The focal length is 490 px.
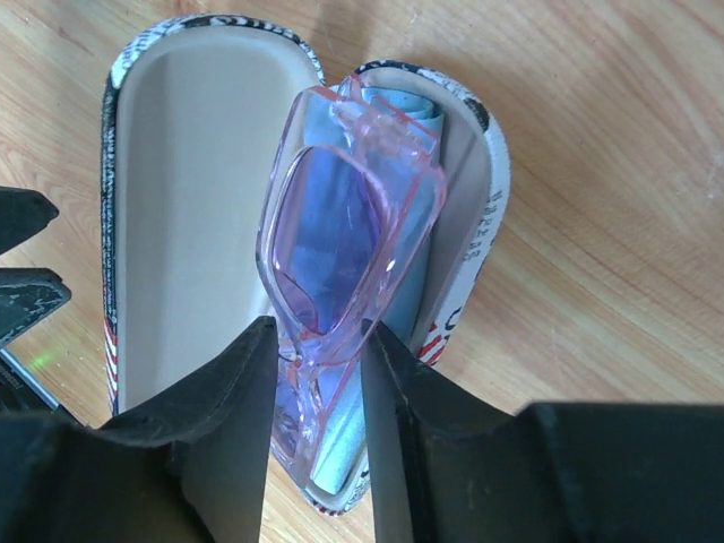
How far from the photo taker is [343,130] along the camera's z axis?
116 mm

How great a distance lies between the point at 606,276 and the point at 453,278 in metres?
0.048

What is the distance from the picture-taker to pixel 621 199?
0.426ft

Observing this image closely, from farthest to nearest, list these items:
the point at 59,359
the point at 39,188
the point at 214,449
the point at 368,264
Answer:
the point at 59,359 > the point at 39,188 > the point at 368,264 > the point at 214,449

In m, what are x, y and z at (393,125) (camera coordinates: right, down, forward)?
(0.007, -0.034, 0.114)

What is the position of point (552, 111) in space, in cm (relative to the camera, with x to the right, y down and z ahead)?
(4.9, -4.1, 12.8)

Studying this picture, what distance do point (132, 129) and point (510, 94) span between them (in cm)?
9.9

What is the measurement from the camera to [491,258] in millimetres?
151

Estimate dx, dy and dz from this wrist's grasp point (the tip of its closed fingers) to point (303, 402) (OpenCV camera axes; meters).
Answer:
(0.001, 0.023, 0.001)

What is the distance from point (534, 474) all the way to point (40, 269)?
0.153 metres

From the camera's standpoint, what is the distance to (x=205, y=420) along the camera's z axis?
7.0cm

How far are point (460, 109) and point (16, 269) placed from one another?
0.132m

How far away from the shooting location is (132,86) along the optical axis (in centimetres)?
11.4

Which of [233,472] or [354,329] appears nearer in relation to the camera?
[233,472]

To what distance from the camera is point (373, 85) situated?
0.389 feet

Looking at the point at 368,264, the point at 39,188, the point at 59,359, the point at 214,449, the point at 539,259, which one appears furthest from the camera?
the point at 59,359

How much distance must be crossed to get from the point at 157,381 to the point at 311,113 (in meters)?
0.105

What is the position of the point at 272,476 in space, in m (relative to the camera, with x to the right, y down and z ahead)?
(-0.046, 0.106, 0.246)

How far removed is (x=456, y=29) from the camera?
13.0 centimetres

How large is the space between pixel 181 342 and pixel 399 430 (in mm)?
118

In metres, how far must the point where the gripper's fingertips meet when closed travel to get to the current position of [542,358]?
0.076

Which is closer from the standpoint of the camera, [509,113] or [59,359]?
[509,113]

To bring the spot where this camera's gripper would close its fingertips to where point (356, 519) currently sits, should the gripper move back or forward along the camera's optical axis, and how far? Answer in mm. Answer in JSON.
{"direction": "forward", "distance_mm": 80}

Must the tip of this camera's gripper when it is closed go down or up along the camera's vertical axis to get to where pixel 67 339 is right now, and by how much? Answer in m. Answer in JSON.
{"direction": "down", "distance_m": 0.026}

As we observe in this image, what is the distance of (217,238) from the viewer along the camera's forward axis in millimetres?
155

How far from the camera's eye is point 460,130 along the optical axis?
0.111 m

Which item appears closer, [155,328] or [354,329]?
[354,329]
